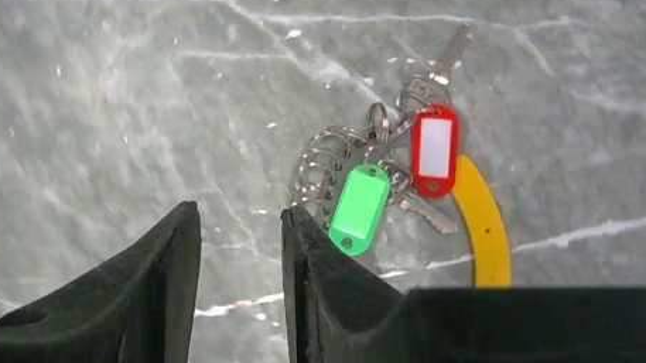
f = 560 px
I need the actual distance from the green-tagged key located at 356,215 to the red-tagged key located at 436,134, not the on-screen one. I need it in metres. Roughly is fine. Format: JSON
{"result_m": 0.06}
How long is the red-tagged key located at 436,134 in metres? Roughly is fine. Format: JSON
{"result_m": 0.05}
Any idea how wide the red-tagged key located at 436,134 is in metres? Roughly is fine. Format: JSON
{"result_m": 0.02}
